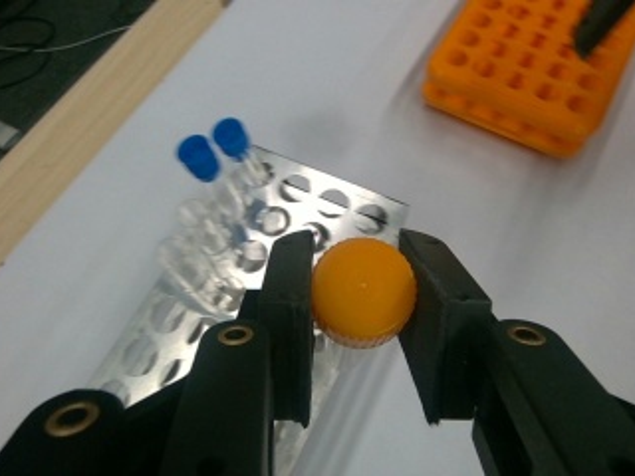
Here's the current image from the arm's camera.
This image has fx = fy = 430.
How long would a straight line from the surface at (397, 431) to the surface at (461, 235) be in centimetres?
Answer: 14 cm
The surface at (253, 201) is how far from the camera in centimetres?
Answer: 24 cm
Range to the surface at (211, 278) in centimetres?
Answer: 22 cm
Can you tell me whether the surface at (314, 92) or the surface at (352, 189) is closer to the camera?
Answer: The surface at (352, 189)
Find the depth of the surface at (461, 235). In centimetres, please.
Answer: 31 cm
